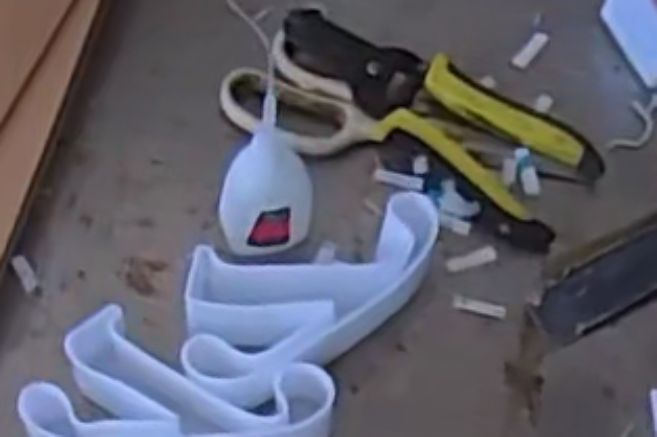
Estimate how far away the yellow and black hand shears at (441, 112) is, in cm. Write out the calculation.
Opposite edges: (277, 33), (552, 231)
Real size parallel to the image plane ≈ 17.5 cm
Apparent size = √((552 − 277)² + (231 − 33)²) = 339 px
Focal length ≈ 1230 px
Depth = focal length × real size ÷ apparent size = 1230 × 17.5 ÷ 339 = 63.5 cm
